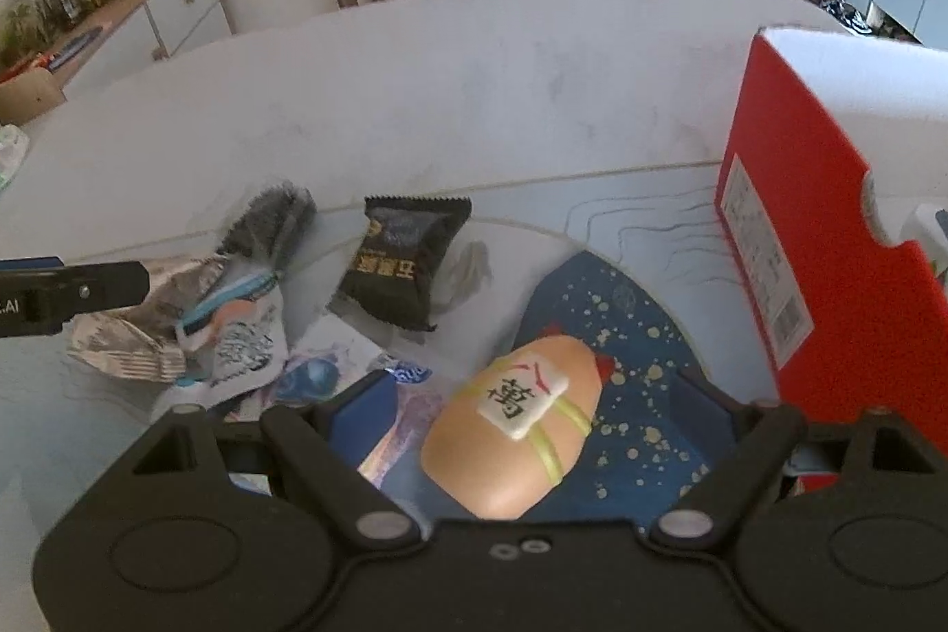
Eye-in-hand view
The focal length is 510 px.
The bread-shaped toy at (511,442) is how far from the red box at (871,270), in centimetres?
12.8
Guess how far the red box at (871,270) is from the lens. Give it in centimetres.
13.8
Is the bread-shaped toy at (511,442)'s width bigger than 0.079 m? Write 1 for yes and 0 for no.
0
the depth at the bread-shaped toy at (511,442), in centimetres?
15.7
